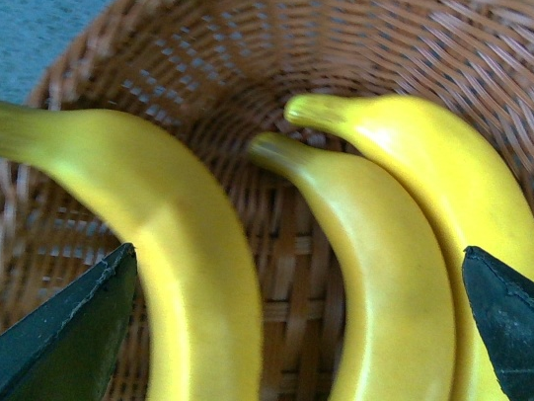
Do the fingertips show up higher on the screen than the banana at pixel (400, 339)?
Yes.
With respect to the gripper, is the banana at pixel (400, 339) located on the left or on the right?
Right.
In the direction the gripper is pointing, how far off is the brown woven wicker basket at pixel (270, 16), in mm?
103mm.
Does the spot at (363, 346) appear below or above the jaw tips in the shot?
Below.
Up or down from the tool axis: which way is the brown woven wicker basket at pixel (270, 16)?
Up.
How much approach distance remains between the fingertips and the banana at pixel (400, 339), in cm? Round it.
1cm.
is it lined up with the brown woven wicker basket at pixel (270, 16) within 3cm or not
No.
